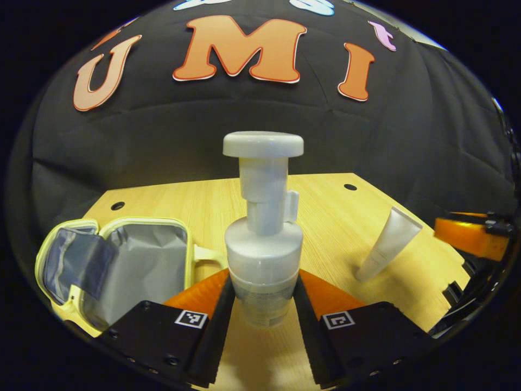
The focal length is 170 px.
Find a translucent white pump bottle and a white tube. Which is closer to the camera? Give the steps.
Translucent white pump bottle: pixel (264, 237), depth ~ 9.3 cm
White tube: pixel (380, 258), depth ~ 23.0 cm
Compare the depths: 9.3 < 23.0
Closer: translucent white pump bottle
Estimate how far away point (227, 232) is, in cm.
10.0
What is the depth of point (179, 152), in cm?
52.0
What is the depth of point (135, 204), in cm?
47.5
